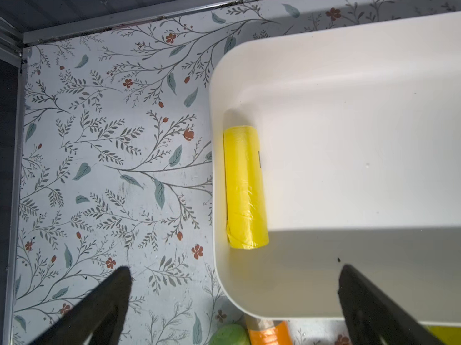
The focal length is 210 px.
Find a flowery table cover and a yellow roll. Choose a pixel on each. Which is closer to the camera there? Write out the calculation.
Flowery table cover: at (115, 203), depth ≈ 30.4 cm
Yellow roll: at (247, 218), depth ≈ 22.8 cm
Depths: 22.8 < 30.4
Closer to the camera: yellow roll
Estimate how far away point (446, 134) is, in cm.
24.7
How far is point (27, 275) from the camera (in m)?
0.310
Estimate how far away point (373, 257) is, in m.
0.243
